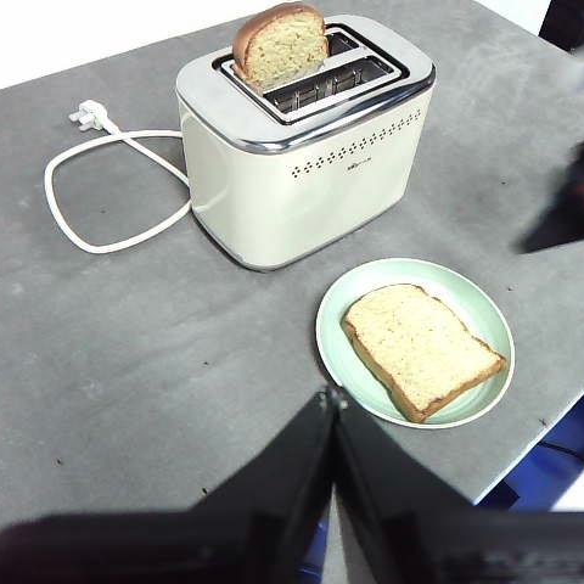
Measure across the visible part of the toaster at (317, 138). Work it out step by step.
Real span ≈ 26.0 cm
Endpoints: (187, 178), (429, 104)
Span in the image = √((429 − 187)² + (178 − 104)²) = 253 px
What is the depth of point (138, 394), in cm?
50.8
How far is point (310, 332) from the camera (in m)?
0.567
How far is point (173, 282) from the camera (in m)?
0.588
